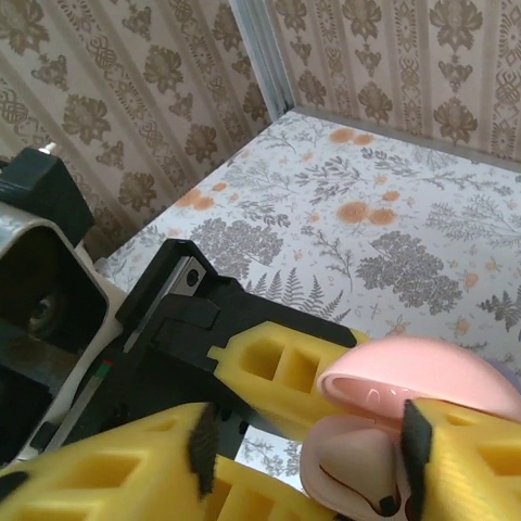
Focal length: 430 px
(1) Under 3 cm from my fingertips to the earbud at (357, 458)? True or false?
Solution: True
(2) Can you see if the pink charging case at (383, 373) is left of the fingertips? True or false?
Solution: False
